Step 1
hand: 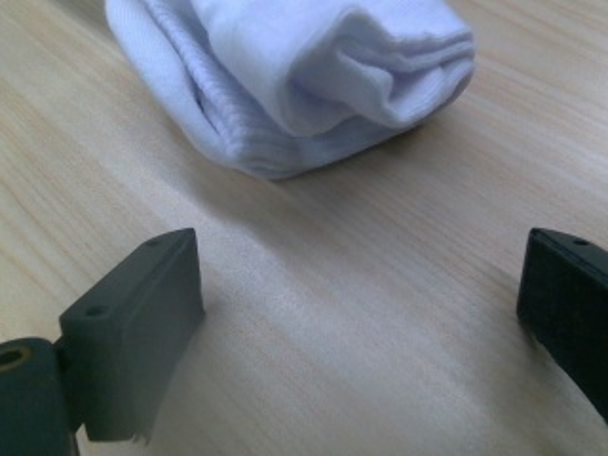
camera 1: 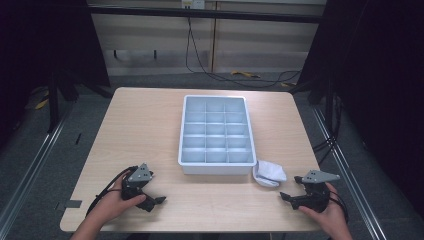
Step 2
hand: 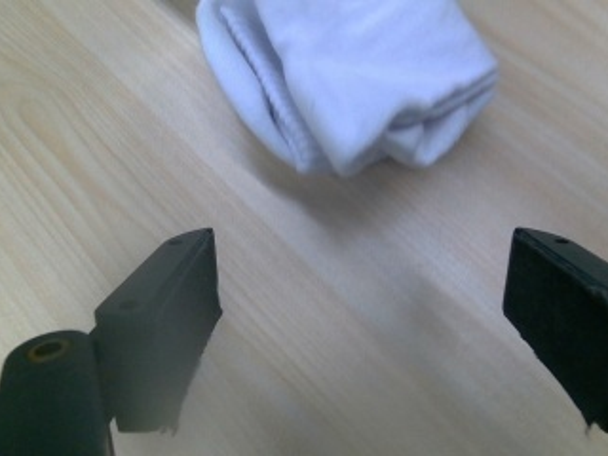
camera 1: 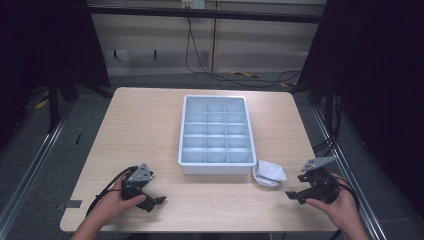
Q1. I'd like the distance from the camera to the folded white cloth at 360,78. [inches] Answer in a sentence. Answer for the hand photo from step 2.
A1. That's 4.5in.

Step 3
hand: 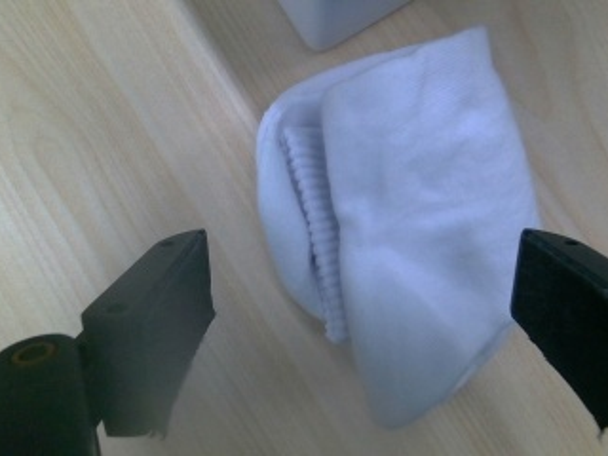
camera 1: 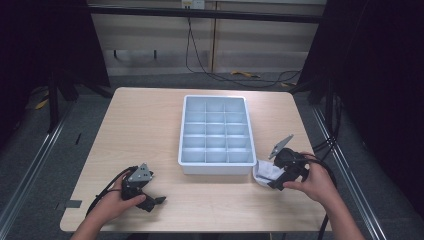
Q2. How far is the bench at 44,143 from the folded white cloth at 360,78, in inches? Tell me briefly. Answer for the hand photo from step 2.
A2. Best guess: 5.1in.

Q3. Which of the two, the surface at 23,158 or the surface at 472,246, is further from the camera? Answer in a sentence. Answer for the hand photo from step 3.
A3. The surface at 23,158 lies farther out.

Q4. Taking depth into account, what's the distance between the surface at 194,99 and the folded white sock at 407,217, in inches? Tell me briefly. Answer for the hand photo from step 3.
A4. Approximately 3.7in.

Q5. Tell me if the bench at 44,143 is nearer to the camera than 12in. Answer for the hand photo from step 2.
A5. yes

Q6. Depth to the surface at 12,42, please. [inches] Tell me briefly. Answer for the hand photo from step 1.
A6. Looks like 6.1in.

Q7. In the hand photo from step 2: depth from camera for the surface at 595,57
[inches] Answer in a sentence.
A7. The surface at 595,57 sits about 6.2in away.

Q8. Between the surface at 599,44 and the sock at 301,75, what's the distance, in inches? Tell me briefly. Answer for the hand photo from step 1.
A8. Somewhere around 5.4in.

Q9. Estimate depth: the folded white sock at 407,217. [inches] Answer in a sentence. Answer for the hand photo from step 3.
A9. It's 4.2in away.

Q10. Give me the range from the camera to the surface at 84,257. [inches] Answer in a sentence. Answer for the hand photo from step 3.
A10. The camera is 6.1in from the surface at 84,257.

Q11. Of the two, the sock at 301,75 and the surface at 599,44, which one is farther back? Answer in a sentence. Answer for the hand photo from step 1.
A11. My answer is the surface at 599,44.

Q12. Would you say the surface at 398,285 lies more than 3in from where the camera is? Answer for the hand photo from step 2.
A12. yes

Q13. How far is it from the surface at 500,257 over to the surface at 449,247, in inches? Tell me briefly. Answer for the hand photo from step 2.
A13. approx 0.7in

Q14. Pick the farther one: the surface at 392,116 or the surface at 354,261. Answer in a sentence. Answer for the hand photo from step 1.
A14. The surface at 354,261, it's more distant.

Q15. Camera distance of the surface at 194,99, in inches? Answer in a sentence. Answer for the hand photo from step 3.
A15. I'd estimate 6.1in.

